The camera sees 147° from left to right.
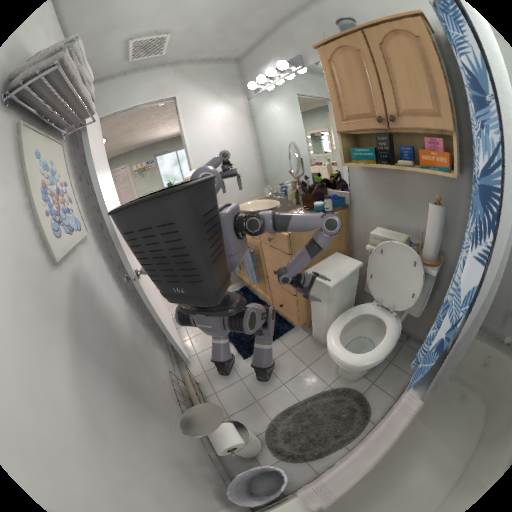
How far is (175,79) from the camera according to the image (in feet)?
3.90

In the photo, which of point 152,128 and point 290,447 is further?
point 152,128

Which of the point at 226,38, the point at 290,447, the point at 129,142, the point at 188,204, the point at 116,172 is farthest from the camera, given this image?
the point at 116,172

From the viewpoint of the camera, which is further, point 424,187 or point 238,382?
point 238,382

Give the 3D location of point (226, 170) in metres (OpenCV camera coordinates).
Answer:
(-0.157, -0.455, 0.985)

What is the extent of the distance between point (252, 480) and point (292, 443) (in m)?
0.31

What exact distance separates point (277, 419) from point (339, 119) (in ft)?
5.49

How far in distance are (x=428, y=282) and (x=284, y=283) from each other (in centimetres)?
75.3

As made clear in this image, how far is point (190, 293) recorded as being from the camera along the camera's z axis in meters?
0.69

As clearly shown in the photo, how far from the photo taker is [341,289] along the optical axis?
1.03m

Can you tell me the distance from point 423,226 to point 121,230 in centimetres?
141.2

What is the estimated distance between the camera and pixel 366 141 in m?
0.90

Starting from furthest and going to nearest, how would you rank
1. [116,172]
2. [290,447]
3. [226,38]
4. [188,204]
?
[116,172], [226,38], [290,447], [188,204]

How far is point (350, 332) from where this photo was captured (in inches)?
40.97

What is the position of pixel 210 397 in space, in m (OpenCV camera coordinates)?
(-0.300, 0.932, 1.059)

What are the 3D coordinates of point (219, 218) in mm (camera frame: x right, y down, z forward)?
(-128, -131, 680)

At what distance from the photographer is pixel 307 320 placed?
1.40 meters

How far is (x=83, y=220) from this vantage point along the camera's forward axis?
2.119 ft

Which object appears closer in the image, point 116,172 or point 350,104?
point 350,104

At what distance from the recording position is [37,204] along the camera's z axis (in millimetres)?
300

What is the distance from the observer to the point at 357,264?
1.07 metres

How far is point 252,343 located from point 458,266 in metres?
1.38

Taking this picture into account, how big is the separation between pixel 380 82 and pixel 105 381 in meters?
1.51
